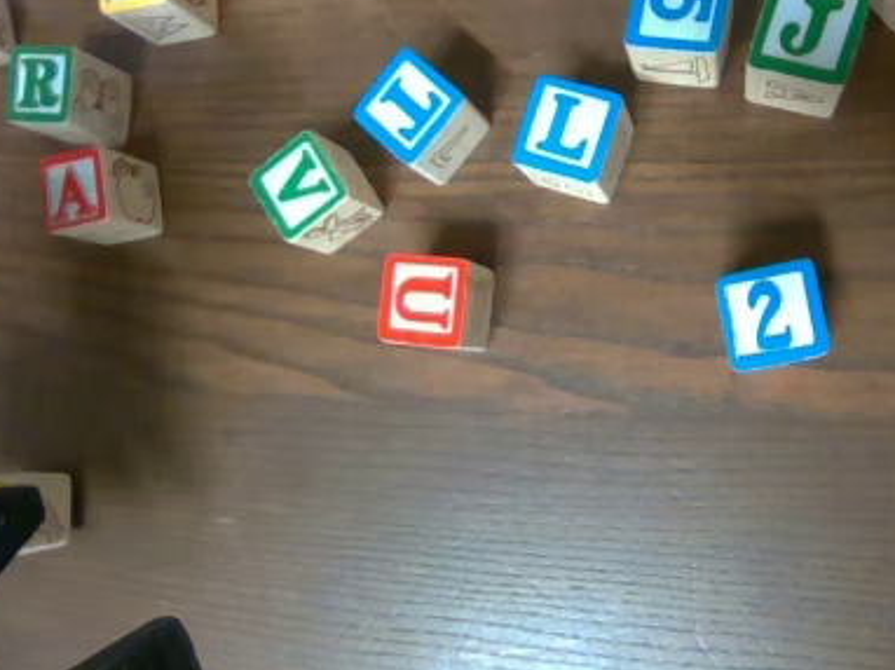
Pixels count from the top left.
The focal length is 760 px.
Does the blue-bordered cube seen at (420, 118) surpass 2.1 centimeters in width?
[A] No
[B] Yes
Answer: [B]
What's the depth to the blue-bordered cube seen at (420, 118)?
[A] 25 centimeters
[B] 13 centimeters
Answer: [A]
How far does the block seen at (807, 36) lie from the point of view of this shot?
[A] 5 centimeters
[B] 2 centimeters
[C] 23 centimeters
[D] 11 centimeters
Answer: [C]
